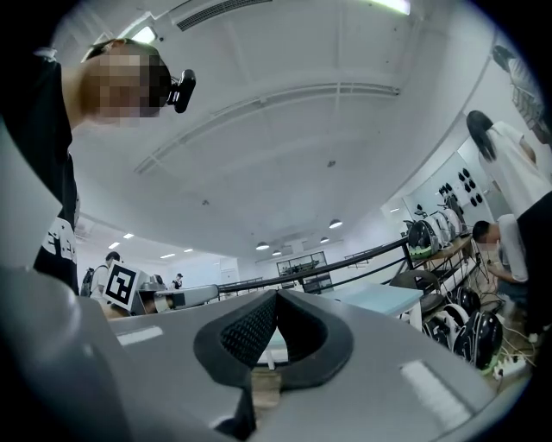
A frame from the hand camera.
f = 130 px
Prompt: I want to know how far point <196, 218> is from point <267, 164>.
Options: 5.4 ft | 9.8 ft
Response: 9.8 ft

Prompt: I want to know how far point <267, 154> is from point <188, 206>.
Options: 6.6 ft | 9.5 ft
Response: 9.5 ft

Prompt: I want to know how far point <222, 146> is from point <251, 188>.
Options: 2.3 ft | 3.5 ft | 8.1 ft | 5.3 ft
Response: 5.3 ft

Prompt: For point <251, 188> and point <222, 146>, how much farther from the camera is the first?
Options: 19.4 ft | 2.4 ft | 9.6 ft | 4.8 ft
Response: 4.8 ft

